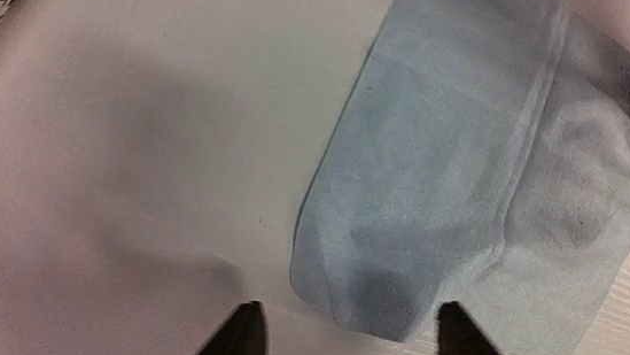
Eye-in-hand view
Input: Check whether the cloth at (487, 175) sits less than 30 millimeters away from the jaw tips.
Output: no
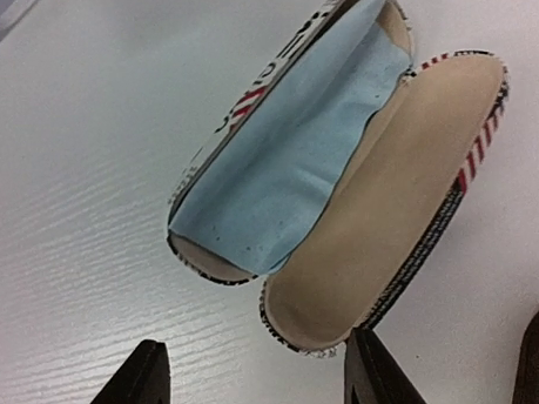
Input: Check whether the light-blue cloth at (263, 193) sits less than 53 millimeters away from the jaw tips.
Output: no
